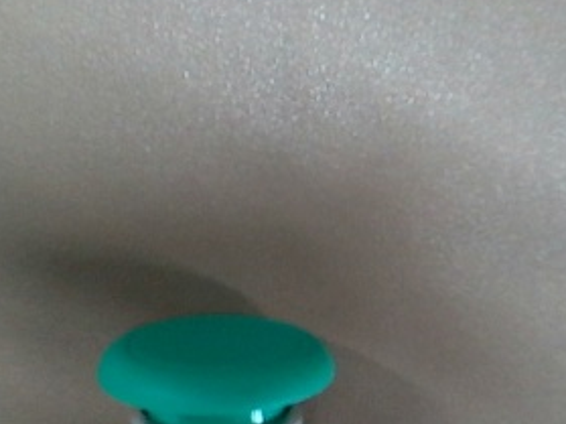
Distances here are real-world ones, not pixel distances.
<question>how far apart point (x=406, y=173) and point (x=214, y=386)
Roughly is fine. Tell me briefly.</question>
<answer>Estimated: 5 centimeters.</answer>
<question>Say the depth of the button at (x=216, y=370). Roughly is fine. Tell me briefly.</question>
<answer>Approximately 12 centimeters.</answer>
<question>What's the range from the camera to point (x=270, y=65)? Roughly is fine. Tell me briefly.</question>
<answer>Depth: 14 centimeters.</answer>
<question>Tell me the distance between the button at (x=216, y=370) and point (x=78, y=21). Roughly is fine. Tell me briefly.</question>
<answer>Just about 7 centimeters.</answer>
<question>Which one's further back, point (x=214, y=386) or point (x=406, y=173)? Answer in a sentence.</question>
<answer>Point (x=406, y=173) is further.</answer>
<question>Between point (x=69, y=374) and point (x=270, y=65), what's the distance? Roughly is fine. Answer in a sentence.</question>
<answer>It comes to 7 centimeters.</answer>
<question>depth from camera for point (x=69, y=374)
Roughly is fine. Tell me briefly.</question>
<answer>Around 15 centimeters.</answer>
